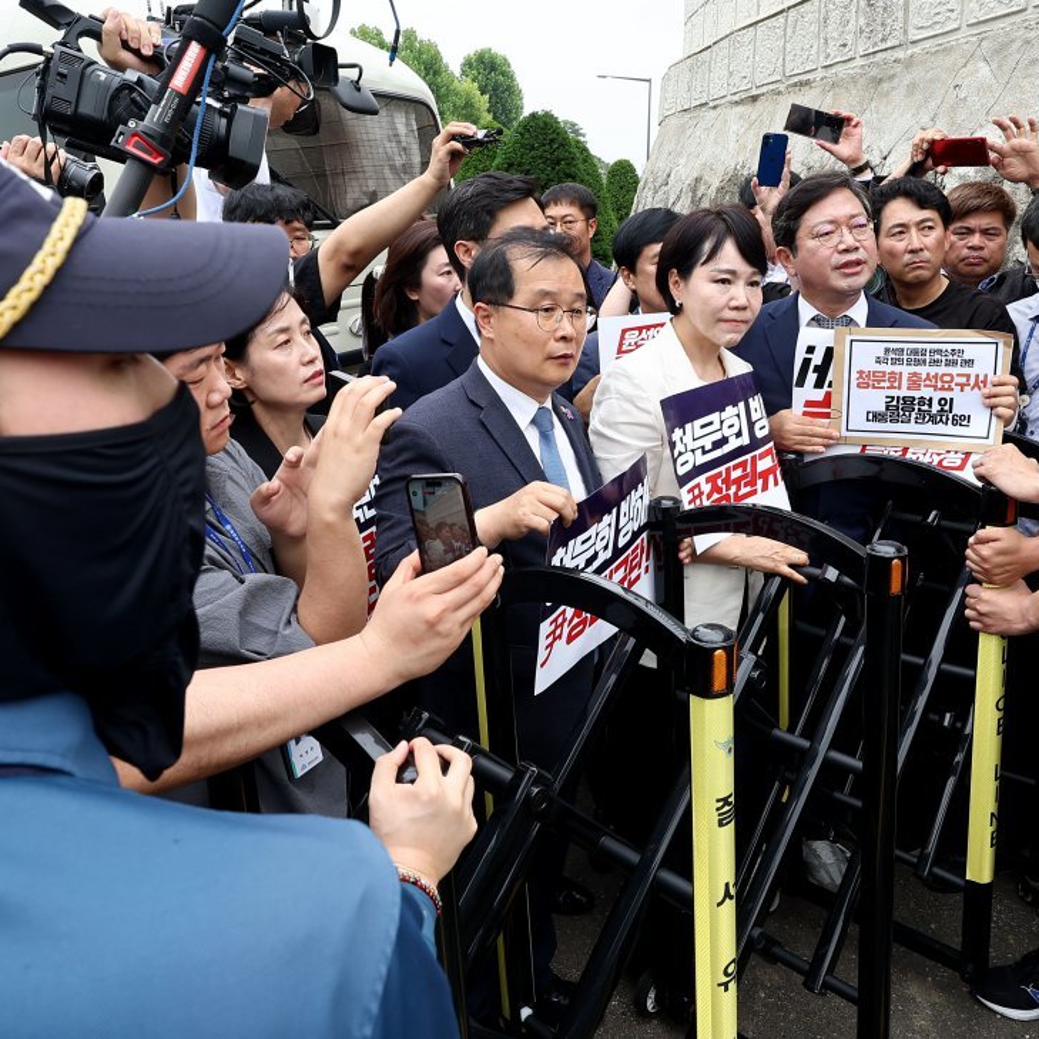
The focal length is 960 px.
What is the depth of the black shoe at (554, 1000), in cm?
229.3
